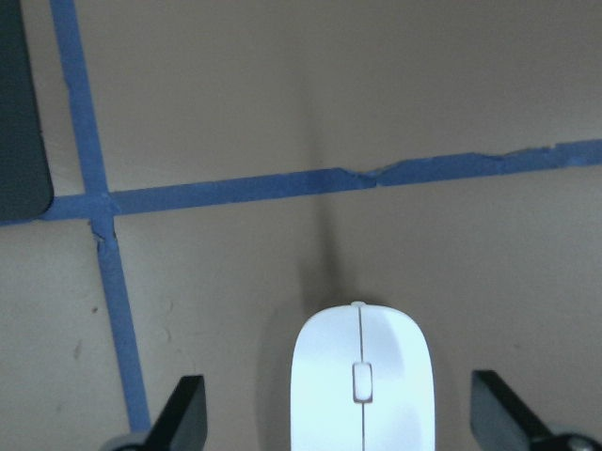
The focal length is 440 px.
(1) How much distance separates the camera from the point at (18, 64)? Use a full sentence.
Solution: The point at (18, 64) sits 17.5 cm from the camera.
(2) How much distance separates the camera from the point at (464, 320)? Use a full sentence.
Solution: The point at (464, 320) sits 18.8 cm from the camera.
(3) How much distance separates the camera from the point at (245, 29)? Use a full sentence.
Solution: The point at (245, 29) sits 17.1 cm from the camera.
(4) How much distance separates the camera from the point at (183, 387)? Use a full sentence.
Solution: The point at (183, 387) sits 13.5 cm from the camera.
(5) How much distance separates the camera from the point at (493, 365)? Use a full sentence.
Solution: The point at (493, 365) sits 19.1 cm from the camera.
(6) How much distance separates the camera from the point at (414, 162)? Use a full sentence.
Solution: The point at (414, 162) sits 17.7 cm from the camera.
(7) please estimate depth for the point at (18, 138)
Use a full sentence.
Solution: The distance between the lens and the point at (18, 138) is 18.0 cm.
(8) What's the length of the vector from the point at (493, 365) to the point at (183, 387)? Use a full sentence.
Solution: The real-world distance between the point at (493, 365) and the point at (183, 387) is approximately 13.2 cm.
